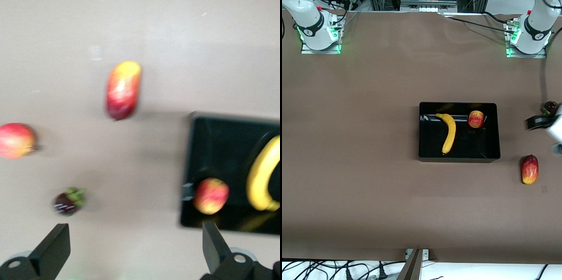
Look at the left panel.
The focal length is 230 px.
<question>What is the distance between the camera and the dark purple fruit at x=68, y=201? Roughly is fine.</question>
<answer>Around 54 centimetres.</answer>
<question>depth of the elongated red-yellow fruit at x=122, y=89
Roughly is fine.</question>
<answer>Somewhere near 44 centimetres.</answer>
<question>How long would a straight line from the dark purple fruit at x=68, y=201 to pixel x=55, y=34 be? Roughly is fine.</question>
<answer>It's about 37 centimetres.</answer>
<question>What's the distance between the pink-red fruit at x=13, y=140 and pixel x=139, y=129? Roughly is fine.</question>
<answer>That's roughly 27 centimetres.</answer>
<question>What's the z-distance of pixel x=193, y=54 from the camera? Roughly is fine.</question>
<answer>Roughly 46 centimetres from the viewpoint.</answer>
